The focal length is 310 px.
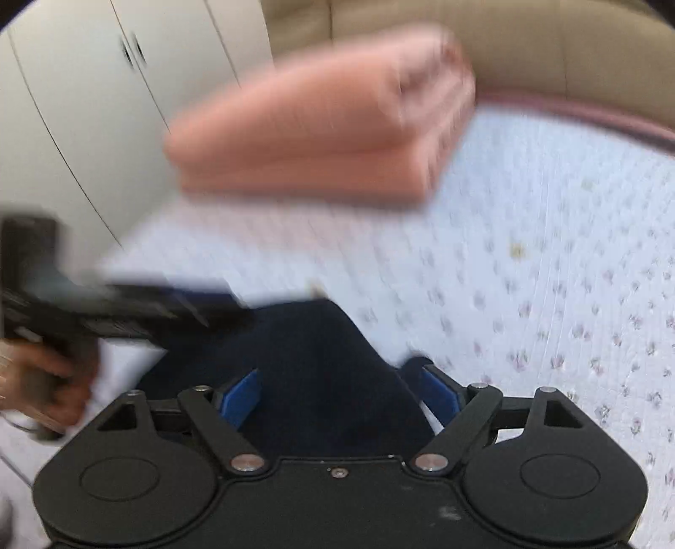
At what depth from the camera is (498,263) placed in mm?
274

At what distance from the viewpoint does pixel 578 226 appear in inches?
10.90

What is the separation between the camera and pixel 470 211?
1.098 feet

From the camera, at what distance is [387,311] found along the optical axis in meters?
0.27

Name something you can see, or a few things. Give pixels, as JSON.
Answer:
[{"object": "navy garment", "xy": [321, 380]}]

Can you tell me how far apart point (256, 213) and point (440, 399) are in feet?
1.40

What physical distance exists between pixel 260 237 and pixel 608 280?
421mm

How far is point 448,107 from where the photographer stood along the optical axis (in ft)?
1.28

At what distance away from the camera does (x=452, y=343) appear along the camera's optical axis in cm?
23.2

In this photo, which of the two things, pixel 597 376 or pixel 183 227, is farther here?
pixel 183 227

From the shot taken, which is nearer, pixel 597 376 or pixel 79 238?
pixel 597 376

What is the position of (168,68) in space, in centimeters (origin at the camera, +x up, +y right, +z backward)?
(101.6, -79.4, -96.1)

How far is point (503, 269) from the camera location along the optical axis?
0.878 feet

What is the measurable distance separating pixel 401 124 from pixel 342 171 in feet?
0.35

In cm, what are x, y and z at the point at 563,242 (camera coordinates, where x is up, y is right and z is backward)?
(5.4, 23.1, -26.7)

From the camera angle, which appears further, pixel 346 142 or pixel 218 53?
pixel 218 53

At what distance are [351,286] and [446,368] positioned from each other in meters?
0.12

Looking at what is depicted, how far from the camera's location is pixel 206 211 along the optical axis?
0.53 metres
